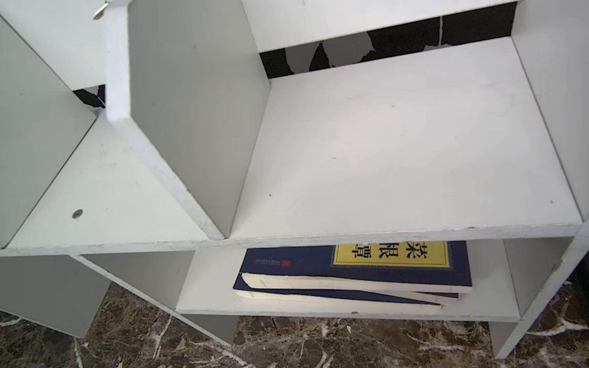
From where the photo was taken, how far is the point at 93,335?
0.501 metres

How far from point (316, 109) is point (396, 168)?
0.269 ft

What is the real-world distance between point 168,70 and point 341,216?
108 millimetres

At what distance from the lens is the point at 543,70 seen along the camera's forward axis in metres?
0.168

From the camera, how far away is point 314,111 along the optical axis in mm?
240

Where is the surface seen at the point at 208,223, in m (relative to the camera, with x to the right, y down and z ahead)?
(-0.047, 0.021, 0.188)

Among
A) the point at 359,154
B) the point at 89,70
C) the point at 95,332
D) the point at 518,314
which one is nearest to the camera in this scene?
the point at 359,154

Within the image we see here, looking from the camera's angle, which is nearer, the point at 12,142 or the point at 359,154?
the point at 359,154

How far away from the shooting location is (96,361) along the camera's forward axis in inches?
18.61

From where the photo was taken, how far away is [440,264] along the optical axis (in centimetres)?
23.8

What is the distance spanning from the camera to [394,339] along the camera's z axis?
1.169 feet

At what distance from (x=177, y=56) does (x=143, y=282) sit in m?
0.220

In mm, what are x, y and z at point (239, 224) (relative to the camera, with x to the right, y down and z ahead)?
(-32, 24, 202)

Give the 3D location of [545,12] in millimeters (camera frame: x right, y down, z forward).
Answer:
(133, -84, 162)

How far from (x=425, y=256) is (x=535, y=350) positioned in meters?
0.189

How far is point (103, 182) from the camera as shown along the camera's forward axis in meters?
0.275

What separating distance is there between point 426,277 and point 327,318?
196 millimetres

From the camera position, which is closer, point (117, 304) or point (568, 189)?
point (568, 189)

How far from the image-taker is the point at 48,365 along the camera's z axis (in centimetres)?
49.5

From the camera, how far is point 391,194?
17.7 centimetres

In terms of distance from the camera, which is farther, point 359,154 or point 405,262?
point 405,262

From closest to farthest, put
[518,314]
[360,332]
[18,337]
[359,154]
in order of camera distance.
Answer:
[359,154] → [518,314] → [360,332] → [18,337]

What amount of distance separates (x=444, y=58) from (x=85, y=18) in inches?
10.52
